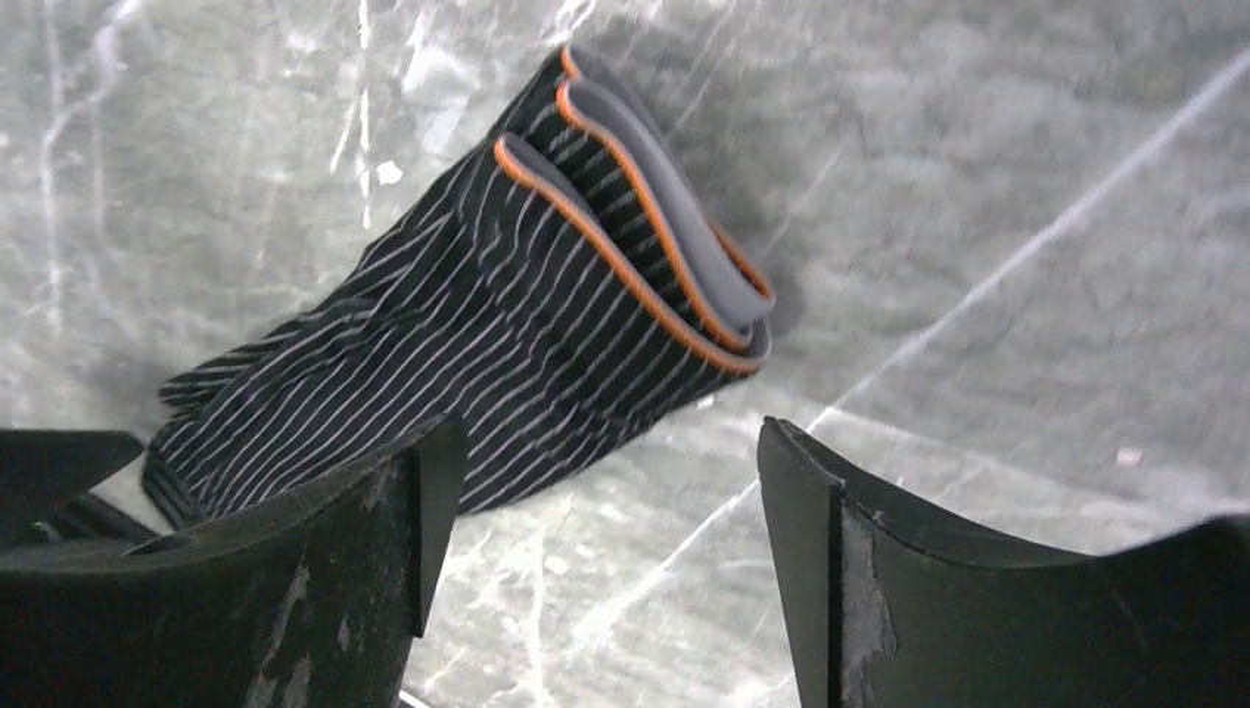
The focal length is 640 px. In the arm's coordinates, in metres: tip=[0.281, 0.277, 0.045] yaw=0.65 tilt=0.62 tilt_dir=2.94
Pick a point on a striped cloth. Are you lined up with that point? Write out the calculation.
Striped cloth: pixel (509, 317)
Spot straight below the gripper: (643, 398)
Offset right in the picture ≈ -0.041 m
Offset up in the picture ≈ 0.015 m
Picture right, in the arm's axes = (cos(yaw), sin(yaw)) = (cos(0.65), sin(0.65)) = (0.796, 0.605)
Picture up, in the arm's axes = (-sin(yaw), cos(yaw)) = (-0.605, 0.796)
Move = offset right × picture right + offset up × picture up = -0.041 × (0.796, 0.605) + 0.015 × (-0.605, 0.796) = (-0.042, -0.013) m
New position = tip + move = (0.281, 0.277) + (-0.042, -0.013) = (0.239, 0.264) m
Distance to move = √((-0.042)² + (-0.013)²) = 0.044 m
Lined up (within 0.02 m)? 0.044 ≥ 0.02, so no
